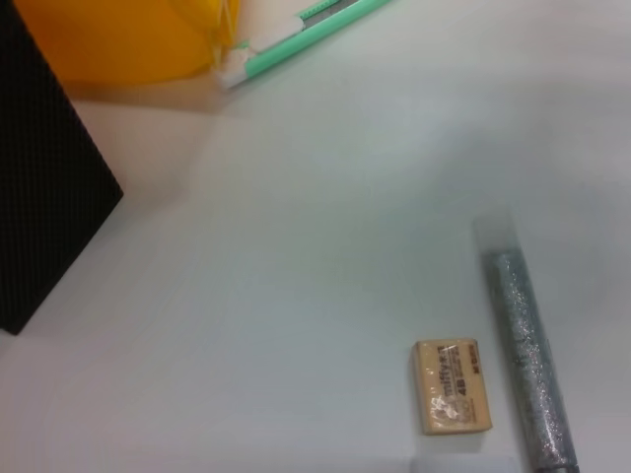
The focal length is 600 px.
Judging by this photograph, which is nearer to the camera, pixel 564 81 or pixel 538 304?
pixel 538 304

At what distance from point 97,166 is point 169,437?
0.102 m

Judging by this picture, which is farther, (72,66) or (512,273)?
(72,66)

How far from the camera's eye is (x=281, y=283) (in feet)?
0.791

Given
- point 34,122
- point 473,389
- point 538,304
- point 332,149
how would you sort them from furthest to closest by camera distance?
1. point 332,149
2. point 538,304
3. point 473,389
4. point 34,122

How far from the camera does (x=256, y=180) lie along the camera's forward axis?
0.851 ft

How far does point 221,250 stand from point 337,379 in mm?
70

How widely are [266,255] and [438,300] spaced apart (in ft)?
0.233

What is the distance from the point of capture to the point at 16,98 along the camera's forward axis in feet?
0.557

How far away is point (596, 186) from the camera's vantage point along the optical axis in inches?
10.18

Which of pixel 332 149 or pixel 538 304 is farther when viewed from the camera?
pixel 332 149

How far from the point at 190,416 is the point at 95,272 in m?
0.070

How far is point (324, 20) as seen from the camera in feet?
0.926

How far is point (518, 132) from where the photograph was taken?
0.270m

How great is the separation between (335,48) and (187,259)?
0.411 feet

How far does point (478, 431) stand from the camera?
0.208 meters

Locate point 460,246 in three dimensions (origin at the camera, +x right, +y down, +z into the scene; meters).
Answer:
(0.062, 0.003, 0.247)

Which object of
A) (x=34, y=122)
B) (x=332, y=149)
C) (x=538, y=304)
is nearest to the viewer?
(x=34, y=122)

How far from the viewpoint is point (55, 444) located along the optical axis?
0.216 m

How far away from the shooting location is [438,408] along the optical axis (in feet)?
0.686

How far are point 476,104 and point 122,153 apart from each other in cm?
16.0

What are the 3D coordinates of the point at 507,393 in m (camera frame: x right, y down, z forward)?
(0.073, 0.057, 0.224)

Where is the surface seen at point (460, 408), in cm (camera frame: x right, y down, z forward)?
(5.2, 5.8, 20.8)
